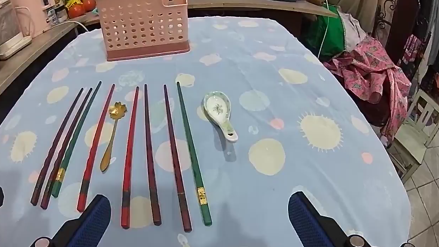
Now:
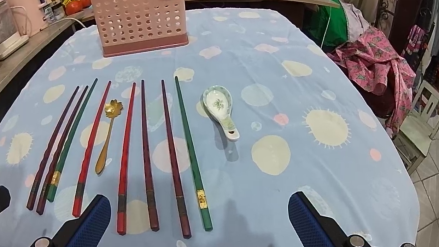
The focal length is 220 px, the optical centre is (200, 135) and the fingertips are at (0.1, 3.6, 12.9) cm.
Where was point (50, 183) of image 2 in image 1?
[54, 180]
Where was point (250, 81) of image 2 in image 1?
[248, 87]
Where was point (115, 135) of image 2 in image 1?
[119, 135]
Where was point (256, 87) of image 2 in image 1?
[253, 93]
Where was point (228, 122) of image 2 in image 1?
[227, 125]
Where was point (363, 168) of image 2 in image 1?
[355, 170]
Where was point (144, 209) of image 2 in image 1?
[147, 204]
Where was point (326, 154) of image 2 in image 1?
[320, 157]
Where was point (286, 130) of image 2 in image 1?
[281, 133]
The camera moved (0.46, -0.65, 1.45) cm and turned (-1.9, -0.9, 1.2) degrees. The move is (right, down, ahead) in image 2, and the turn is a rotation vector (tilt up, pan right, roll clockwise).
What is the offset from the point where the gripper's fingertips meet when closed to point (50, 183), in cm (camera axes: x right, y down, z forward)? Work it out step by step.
Match in image 1: (54, 180)
Lens distortion: too large to triangulate
Depth by eye: about 21.7 cm
Right of the camera: about -18.4 cm
Down from the camera: about 5.9 cm
From the fingertips = (right, down, depth) - fingertips = (-18.4, 5.9, 21.7) - (0.1, 3.6, 12.9) = (-18.5, 2.3, 8.8) cm
Between the fingers? no
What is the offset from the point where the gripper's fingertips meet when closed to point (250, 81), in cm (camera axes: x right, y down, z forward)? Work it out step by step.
Match in image 1: (248, 87)
Lens distortion: small
Without the rotation = (248, 87) rotated by (1.9, 0.9, -1.2) degrees = (251, 78)
Parallax in y = 78 - 81 = -3 px, too small to triangulate
Depth by eye: about 31.7 cm
Right of the camera: about 7.5 cm
Down from the camera: about -8.1 cm
From the fingertips = (right, down, depth) - fingertips = (7.5, -8.1, 31.7) - (0.1, 3.6, 12.9) = (7.4, -11.7, 18.8) cm
Between the fingers? no
